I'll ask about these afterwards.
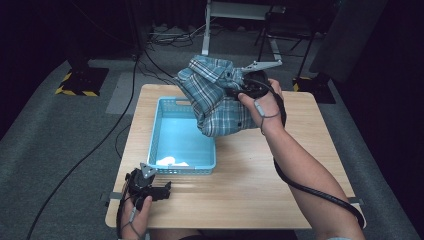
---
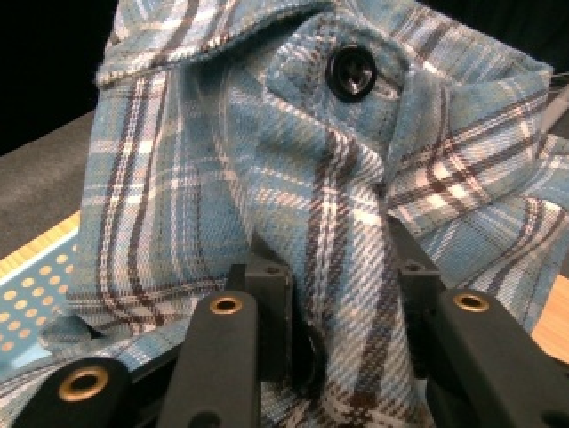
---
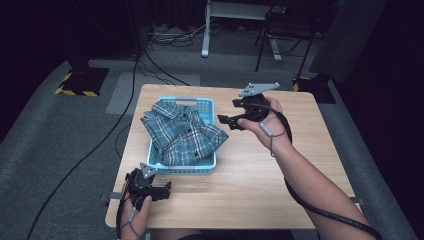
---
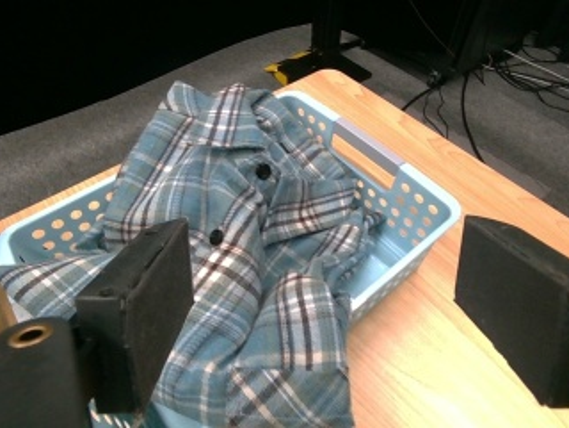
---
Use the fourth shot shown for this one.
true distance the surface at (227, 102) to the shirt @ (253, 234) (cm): 12.5
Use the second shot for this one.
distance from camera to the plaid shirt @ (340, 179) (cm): 8.4
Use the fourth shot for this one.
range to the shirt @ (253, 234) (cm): 25.3
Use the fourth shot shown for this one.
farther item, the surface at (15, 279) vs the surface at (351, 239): surface at (351, 239)
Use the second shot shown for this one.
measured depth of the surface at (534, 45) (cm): 176.5
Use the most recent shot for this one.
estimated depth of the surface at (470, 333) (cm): 32.6
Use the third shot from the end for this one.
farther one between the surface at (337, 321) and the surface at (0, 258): surface at (0, 258)
